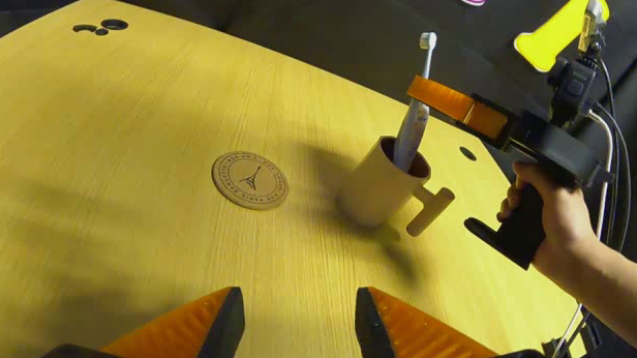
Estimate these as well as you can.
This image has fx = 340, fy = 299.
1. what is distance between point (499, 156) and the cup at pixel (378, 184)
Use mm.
approximately 734 mm
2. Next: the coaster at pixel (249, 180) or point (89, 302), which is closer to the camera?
point (89, 302)
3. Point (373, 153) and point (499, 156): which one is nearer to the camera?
point (373, 153)
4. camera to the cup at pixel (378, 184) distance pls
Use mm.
approximately 369 mm
